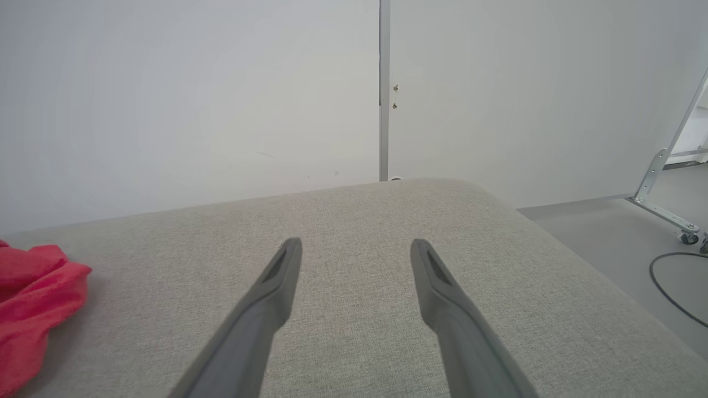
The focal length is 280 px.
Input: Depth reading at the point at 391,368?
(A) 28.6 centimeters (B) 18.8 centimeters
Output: B
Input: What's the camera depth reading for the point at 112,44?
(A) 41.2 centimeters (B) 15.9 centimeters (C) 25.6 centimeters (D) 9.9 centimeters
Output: A
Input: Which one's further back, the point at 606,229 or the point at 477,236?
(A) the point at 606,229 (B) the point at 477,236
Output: A
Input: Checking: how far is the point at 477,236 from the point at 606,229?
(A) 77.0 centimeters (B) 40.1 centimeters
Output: A
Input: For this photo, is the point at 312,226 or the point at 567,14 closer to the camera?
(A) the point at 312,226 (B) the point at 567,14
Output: A
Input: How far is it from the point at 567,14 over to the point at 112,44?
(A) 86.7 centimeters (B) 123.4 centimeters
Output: A
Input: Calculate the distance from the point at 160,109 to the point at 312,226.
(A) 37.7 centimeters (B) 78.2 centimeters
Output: A
